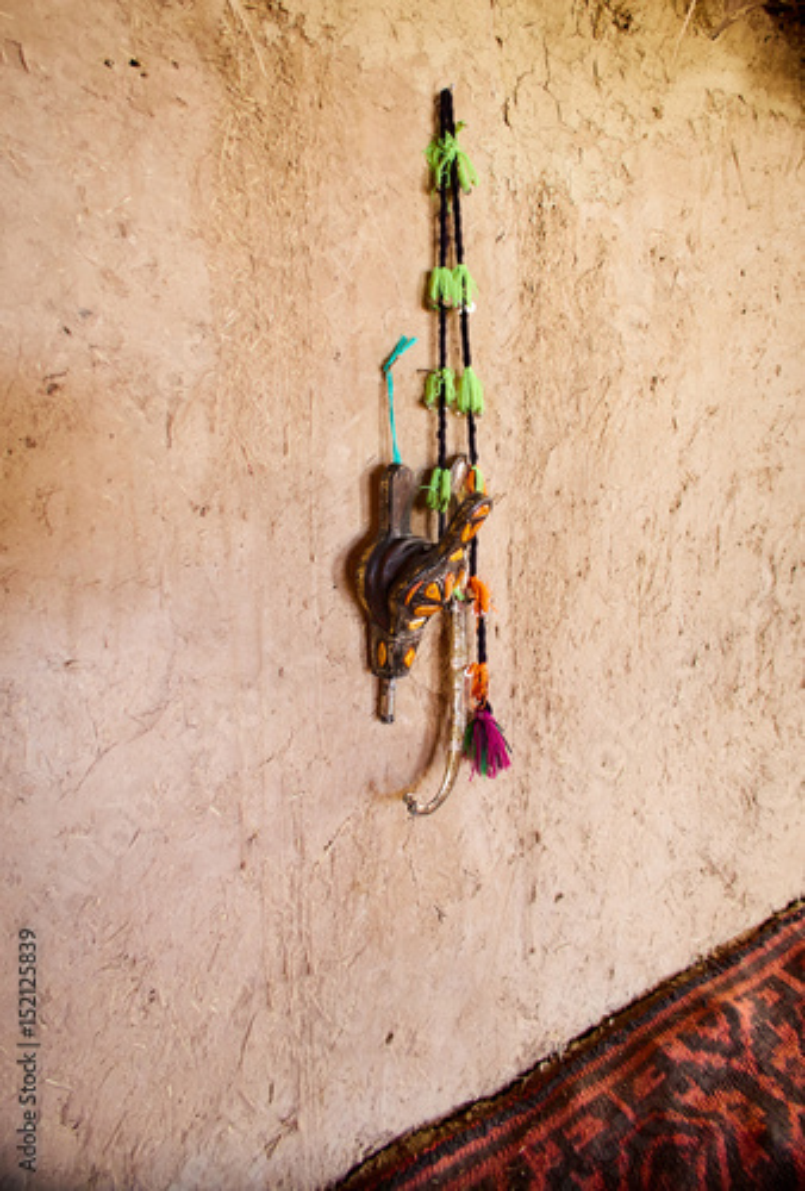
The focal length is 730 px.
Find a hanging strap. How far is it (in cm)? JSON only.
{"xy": [389, 389], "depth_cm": 97.5}
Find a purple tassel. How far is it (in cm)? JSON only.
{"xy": [487, 744], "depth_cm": 106.0}
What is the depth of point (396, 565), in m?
0.936
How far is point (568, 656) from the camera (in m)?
1.216
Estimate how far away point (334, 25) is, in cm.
90.3
